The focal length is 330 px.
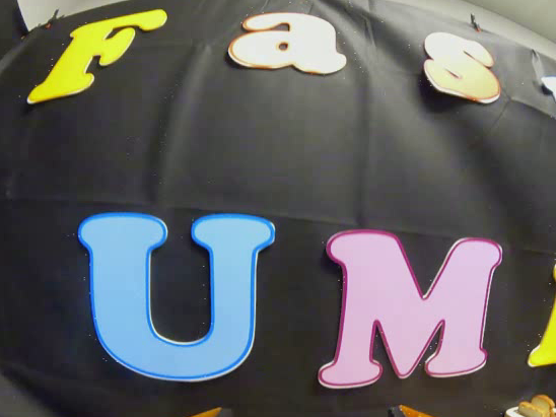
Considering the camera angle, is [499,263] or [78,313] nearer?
[78,313]

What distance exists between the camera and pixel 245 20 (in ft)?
2.083

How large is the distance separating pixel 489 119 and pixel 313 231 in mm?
501

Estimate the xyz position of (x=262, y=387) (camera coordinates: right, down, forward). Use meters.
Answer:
(-0.033, 0.340, 0.466)

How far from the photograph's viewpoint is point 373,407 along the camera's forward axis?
0.473m

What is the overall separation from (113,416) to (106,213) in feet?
1.469

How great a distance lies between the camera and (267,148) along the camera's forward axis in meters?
0.545

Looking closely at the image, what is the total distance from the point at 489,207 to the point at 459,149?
0.481 ft

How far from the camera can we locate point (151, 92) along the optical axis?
1.854ft

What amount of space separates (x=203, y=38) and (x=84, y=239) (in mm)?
527

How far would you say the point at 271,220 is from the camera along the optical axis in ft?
1.688

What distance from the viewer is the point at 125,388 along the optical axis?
0.449m

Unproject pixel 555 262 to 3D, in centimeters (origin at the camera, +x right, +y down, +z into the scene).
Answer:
(61.0, 10.3, 50.6)

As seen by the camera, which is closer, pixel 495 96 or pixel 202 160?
pixel 202 160

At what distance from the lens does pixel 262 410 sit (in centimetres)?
46.2

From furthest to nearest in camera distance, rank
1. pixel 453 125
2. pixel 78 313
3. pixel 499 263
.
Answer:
pixel 453 125, pixel 499 263, pixel 78 313

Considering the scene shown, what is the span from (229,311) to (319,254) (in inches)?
7.04

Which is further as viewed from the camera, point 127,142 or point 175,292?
point 127,142

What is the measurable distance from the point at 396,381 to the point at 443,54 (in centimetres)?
83.1

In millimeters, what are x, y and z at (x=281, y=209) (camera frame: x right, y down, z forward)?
(6, 2, 520)

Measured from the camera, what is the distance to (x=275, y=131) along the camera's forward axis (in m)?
0.554

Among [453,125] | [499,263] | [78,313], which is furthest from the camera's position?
[453,125]

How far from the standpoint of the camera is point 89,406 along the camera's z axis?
0.439 meters
